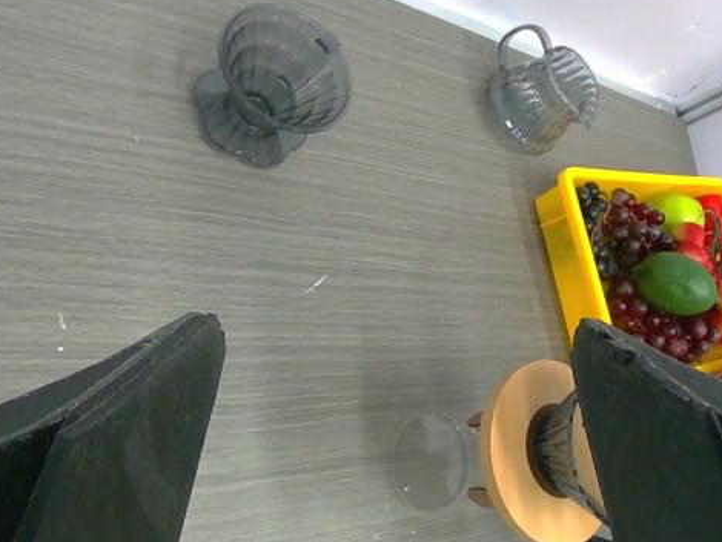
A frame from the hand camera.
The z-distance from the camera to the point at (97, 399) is 0.09 m.
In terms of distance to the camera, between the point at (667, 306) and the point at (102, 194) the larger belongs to the point at (667, 306).
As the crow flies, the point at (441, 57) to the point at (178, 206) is 0.36 m.
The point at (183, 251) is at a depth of 0.45 m.
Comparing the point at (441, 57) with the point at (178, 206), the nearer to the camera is the point at (178, 206).
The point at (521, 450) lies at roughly 0.38 m from the camera.
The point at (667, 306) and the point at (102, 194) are 0.56 m apart.
